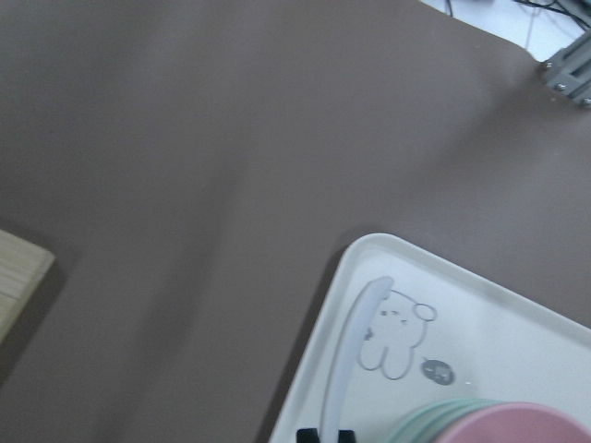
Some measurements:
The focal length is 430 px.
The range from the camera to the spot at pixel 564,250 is 14.9 inches.
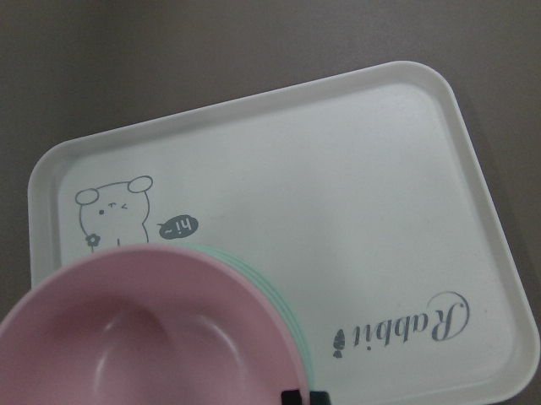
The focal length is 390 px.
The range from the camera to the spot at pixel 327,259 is 10.1 inches.
